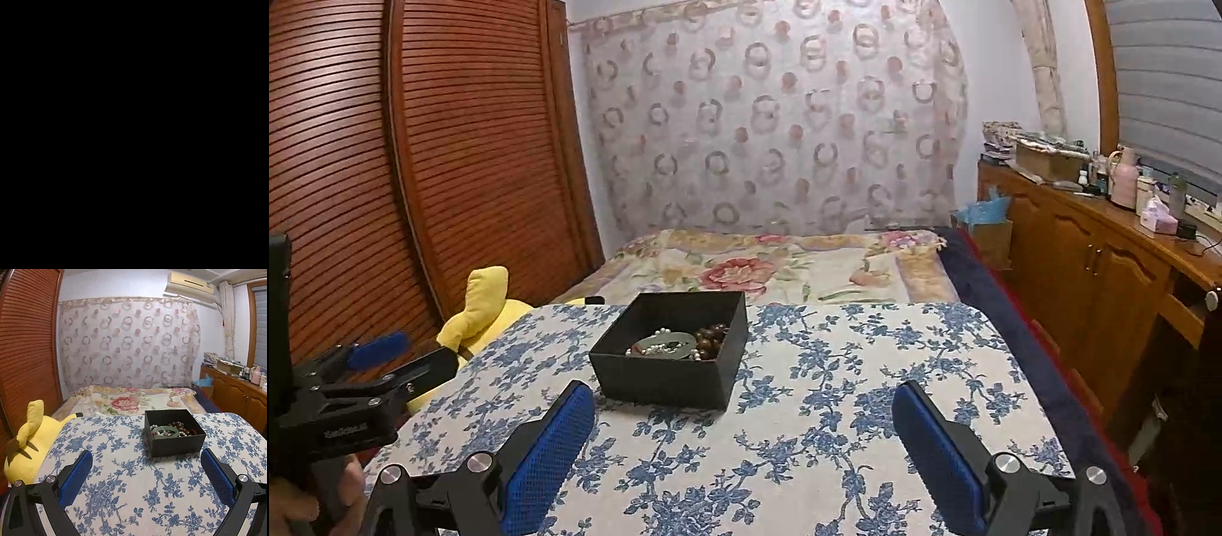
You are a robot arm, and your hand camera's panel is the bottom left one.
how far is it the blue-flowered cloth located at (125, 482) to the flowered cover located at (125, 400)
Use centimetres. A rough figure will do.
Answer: About 106 centimetres apart.
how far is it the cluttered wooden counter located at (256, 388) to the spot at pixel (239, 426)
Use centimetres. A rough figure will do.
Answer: About 121 centimetres apart.
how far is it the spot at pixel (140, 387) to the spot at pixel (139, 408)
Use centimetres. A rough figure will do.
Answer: About 119 centimetres apart.
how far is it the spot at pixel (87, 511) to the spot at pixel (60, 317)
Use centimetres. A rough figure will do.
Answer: About 247 centimetres apart.
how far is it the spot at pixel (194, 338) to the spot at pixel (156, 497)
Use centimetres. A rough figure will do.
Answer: About 235 centimetres apart.
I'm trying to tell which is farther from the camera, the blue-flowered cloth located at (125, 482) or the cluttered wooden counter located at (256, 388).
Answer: the cluttered wooden counter
